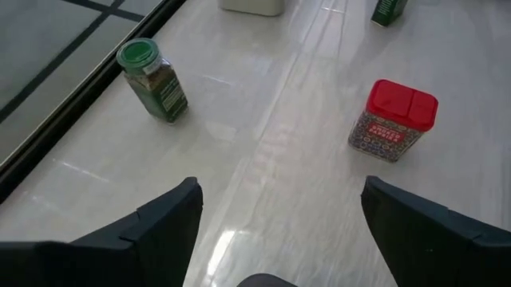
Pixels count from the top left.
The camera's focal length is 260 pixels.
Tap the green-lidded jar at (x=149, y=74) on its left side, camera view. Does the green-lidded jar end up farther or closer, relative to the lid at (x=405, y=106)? Closer
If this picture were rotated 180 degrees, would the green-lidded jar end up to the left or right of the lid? Right
